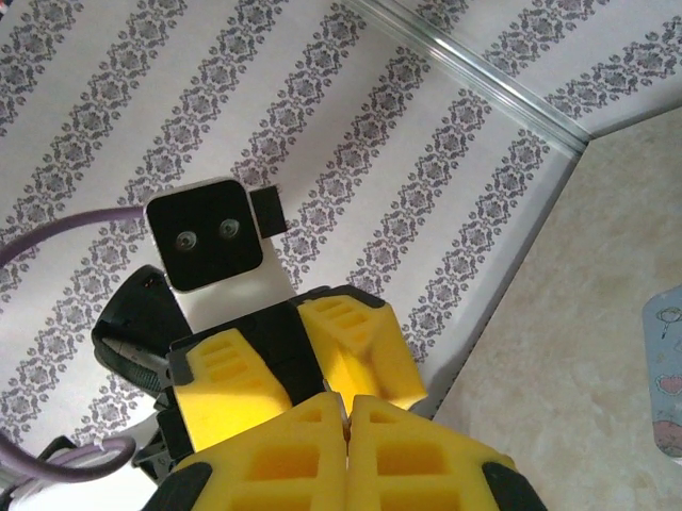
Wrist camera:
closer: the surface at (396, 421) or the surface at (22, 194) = The surface at (396, 421).
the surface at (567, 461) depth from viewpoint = 413 millimeters.
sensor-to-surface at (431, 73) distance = 745 millimeters.
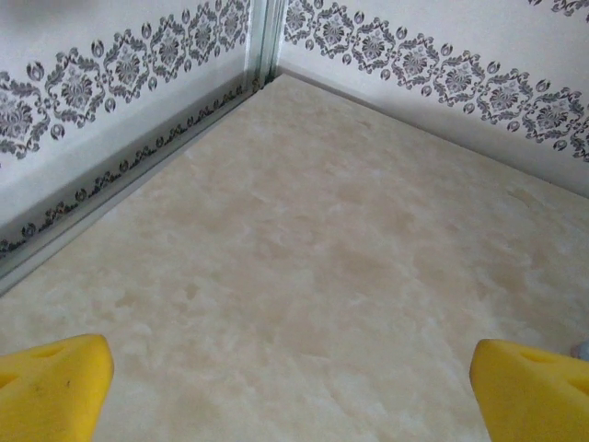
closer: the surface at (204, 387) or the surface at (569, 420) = The surface at (569, 420).
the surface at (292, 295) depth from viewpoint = 297 millimeters.
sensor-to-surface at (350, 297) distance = 305 millimeters.
